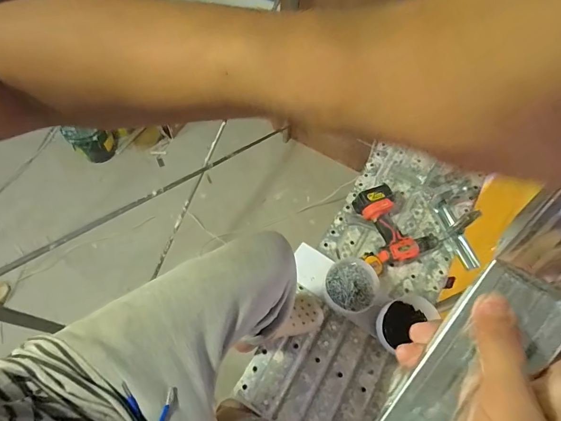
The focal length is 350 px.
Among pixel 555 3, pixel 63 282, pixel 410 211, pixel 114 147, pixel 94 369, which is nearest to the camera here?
pixel 555 3

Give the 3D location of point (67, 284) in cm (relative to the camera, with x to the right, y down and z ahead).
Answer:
(-143.3, 49.9, 235.6)

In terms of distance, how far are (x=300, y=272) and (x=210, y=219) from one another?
1.51 m

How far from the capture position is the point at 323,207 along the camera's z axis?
8.064 feet

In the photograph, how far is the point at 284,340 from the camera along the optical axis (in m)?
0.98

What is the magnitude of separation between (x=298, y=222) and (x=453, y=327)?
7.589 feet

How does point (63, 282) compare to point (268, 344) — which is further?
point (63, 282)

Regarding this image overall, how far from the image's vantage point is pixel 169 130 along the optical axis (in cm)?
266.1

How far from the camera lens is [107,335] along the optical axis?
0.46 metres

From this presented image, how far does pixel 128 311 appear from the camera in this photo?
48.0cm

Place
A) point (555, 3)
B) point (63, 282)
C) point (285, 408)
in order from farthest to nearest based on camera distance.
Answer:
point (63, 282) → point (285, 408) → point (555, 3)

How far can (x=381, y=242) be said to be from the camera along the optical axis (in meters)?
1.10

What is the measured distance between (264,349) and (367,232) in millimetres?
471

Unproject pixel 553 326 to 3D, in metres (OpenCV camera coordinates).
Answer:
(0.149, 0.063, 0.197)

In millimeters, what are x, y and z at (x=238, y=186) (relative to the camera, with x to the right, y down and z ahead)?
(-295, -164, 2453)

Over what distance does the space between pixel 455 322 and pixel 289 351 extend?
0.82 m

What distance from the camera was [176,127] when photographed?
2622 millimetres

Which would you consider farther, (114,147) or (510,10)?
(114,147)

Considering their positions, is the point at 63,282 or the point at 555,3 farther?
the point at 63,282

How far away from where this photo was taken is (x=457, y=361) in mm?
210

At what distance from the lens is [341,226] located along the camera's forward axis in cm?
114.3

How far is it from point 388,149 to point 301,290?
58.8 cm

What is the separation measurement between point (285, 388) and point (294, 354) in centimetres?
8.9
